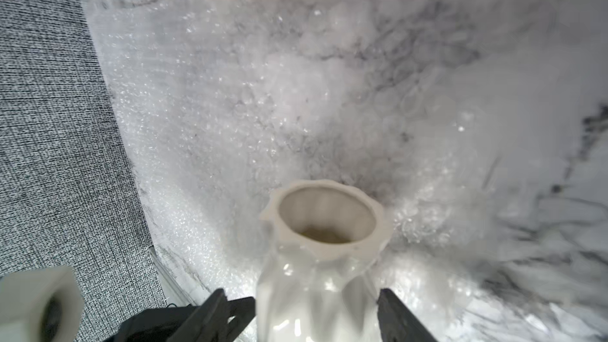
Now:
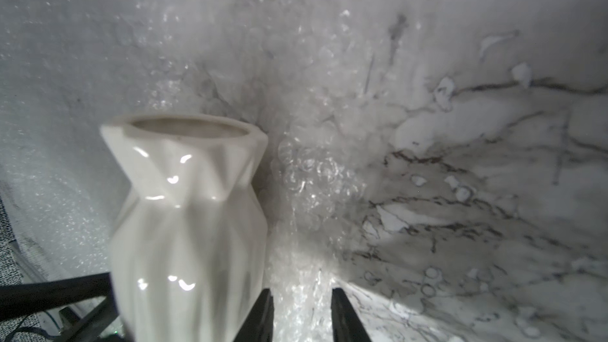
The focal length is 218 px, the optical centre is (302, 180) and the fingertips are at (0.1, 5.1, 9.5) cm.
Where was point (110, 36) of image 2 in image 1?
[235, 97]
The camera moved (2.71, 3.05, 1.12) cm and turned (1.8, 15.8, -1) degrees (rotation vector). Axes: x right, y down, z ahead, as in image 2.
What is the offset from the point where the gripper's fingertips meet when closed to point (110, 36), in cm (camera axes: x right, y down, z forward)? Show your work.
Match in image 1: (235, 97)
Lens distortion: small
With the camera's turn undone = (235, 97) rotated by (-1.8, -15.8, 1) degrees = (164, 92)
Disparity in y = 92 - 36 = 56 px
Pixels from centre = 92 - 180 = -88 px
Depth = (focal length × move down - pixels from centre × move ahead) / disparity = (218 × 3.05 - (-88) × 1.12) / 56 = (664.9 - (-98.56)) / 56 = 763.46 / 56 = 13.6 cm
Right of the camera ≈ -12.0 cm
Down from the camera ≈ -8.4 cm
Offset = (right, down, depth) - fingertips = (-12.0, -8.4, 13.6) - (0.1, 5.1, 9.5) = (-12.1, -13.5, 4.1) cm
Would the fingertips close on that exact spot? no
